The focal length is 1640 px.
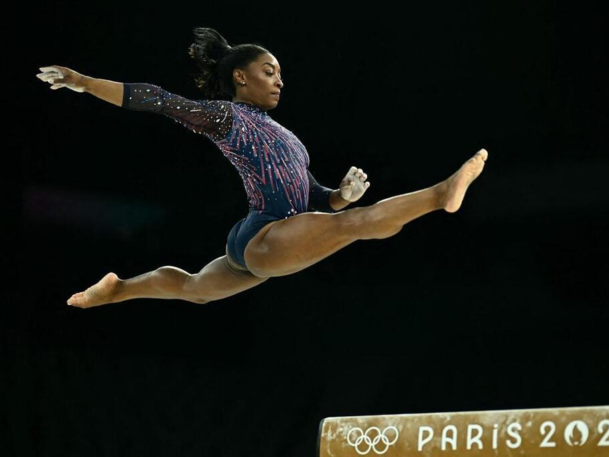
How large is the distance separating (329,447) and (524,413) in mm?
1062

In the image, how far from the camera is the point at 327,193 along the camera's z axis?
697cm

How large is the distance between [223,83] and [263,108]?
1.00 ft

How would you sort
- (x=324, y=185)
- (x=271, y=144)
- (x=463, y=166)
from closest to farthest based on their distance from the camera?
(x=463, y=166)
(x=271, y=144)
(x=324, y=185)

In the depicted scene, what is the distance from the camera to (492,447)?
6.19 meters

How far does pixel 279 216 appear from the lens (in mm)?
6317

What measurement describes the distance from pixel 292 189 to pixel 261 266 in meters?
0.47

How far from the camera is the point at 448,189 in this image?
517 cm

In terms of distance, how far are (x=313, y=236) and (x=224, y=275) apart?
106 cm

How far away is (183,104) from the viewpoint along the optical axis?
6077mm

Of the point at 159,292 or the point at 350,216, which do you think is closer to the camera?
the point at 350,216

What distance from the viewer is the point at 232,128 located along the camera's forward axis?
6.34 meters

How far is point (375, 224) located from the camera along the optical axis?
212 inches

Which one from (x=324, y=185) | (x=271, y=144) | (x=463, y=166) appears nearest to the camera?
(x=463, y=166)

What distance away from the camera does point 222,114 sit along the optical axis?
6276 millimetres

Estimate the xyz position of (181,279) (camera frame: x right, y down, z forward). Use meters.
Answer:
(-0.52, 0.21, 6.93)

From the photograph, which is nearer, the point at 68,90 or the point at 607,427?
the point at 607,427

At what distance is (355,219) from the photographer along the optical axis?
217 inches

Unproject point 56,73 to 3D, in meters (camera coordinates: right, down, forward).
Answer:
(-0.89, -0.56, 5.90)

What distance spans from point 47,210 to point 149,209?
700 millimetres

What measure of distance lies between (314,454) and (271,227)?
12.9ft

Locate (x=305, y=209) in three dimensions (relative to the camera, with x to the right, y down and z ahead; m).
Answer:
(0.00, -0.08, 6.58)
